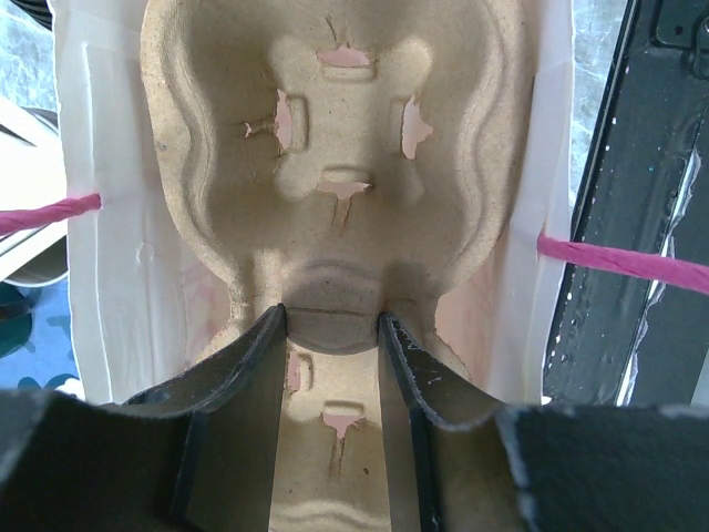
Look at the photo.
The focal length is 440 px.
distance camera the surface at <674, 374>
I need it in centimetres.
35.6 cm.
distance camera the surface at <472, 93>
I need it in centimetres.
11.4 cm.
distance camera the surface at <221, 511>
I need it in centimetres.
7.3 cm.
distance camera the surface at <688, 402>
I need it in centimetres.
35.9 cm.
